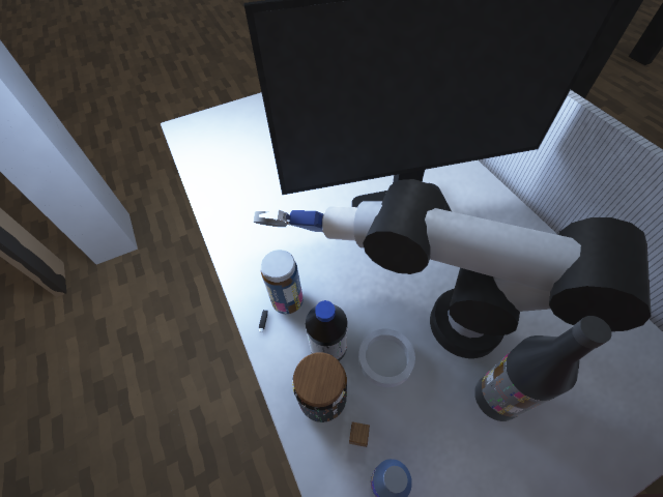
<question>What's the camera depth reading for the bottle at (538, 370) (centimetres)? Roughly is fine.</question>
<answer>Approximately 46 centimeters.</answer>
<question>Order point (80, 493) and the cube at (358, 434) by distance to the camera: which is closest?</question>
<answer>The cube at (358, 434) is in front.</answer>
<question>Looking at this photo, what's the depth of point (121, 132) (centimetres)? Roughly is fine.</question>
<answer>Point (121, 132) sits about 222 centimeters away.</answer>
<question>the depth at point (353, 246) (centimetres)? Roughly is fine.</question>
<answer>About 82 centimeters from the camera.</answer>
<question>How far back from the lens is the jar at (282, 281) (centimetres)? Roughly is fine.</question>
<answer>Estimated at 63 centimeters.</answer>
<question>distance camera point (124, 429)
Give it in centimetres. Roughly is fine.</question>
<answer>I'd estimate 129 centimeters.</answer>
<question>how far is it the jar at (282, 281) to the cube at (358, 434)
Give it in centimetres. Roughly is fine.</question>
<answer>Best guess: 27 centimeters.</answer>
